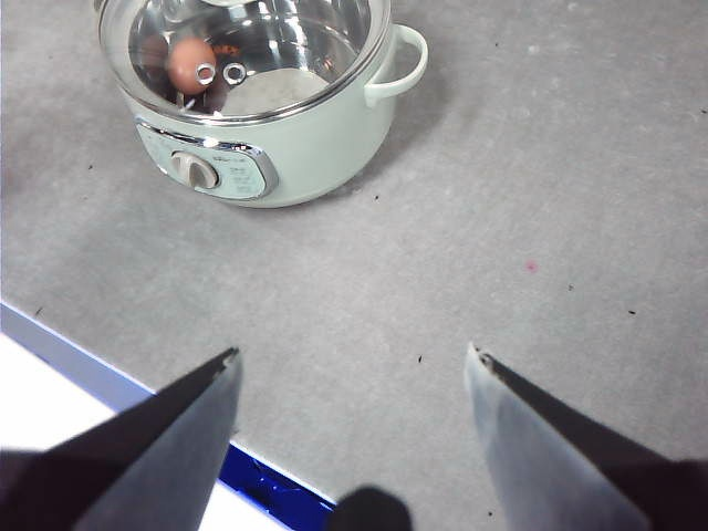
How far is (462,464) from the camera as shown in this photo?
0.38m

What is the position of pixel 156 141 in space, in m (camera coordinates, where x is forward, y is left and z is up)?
(0.405, 0.167, 0.099)

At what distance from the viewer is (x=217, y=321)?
0.44 meters

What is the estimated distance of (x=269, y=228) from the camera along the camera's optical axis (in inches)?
18.74

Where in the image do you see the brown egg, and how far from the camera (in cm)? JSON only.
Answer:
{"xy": [189, 59], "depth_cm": 45.5}

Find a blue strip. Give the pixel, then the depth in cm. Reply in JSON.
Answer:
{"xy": [261, 482], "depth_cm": 38.6}

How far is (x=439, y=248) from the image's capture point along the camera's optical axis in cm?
45.9

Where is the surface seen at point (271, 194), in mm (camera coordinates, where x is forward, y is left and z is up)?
(436, 80, 61)

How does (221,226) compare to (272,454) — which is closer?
(272,454)

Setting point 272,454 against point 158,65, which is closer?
point 272,454

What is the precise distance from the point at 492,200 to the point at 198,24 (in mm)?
323

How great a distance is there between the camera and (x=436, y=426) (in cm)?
39.5

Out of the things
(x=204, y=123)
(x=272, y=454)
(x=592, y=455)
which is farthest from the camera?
(x=272, y=454)

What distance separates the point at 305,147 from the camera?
39.8 centimetres

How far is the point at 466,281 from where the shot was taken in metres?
0.44

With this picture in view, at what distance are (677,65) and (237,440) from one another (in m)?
0.57

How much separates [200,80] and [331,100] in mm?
156

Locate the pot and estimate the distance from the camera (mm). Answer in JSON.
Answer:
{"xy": [266, 121], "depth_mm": 368}

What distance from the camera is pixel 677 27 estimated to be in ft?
1.82

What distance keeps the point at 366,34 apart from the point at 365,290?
217 millimetres
